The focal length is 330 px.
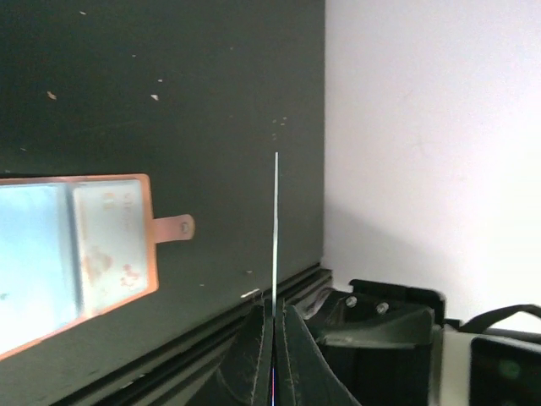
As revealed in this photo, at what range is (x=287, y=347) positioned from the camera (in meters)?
0.07

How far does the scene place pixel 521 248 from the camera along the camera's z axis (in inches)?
25.18

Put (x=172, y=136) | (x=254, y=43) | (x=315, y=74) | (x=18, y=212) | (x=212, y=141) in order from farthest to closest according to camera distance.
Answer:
(x=315, y=74) → (x=254, y=43) → (x=212, y=141) → (x=172, y=136) → (x=18, y=212)

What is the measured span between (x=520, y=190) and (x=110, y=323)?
728 mm

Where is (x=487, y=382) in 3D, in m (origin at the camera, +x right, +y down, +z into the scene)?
(0.110, 0.090, 0.167)

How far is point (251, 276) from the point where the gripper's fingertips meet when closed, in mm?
368

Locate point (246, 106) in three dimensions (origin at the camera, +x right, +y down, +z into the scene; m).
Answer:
(-0.033, -0.129, 0.436)

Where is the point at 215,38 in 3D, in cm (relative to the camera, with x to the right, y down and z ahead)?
(-6.3, -18.8, 37.2)

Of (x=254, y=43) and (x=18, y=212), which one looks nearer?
(x=18, y=212)

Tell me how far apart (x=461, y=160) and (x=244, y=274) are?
52.5 centimetres

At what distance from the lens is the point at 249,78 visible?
0.44 meters

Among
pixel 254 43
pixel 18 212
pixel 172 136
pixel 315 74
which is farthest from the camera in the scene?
pixel 315 74

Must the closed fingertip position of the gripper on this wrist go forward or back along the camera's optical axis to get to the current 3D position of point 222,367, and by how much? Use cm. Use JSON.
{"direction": "back", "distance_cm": 3.7}

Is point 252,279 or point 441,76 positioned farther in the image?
point 441,76

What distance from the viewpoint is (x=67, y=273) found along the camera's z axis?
0.22 m

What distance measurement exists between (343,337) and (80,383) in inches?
7.93

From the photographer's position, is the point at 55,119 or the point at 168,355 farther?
the point at 168,355

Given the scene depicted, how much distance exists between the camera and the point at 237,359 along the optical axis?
0.06m

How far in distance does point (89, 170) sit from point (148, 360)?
177mm

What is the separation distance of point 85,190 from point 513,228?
735 mm

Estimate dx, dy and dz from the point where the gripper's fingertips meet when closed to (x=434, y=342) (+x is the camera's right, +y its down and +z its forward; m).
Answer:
(0.092, 0.045, 0.092)

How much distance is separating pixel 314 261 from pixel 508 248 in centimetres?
38.4

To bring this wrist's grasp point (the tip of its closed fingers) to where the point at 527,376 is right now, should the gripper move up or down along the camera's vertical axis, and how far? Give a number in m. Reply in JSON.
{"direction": "down", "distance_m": 0.046}

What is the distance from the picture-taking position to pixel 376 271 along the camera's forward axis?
2.507ft

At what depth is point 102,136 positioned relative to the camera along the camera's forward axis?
0.816 feet

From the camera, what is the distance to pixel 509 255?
0.65 metres

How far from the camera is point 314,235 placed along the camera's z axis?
693 mm
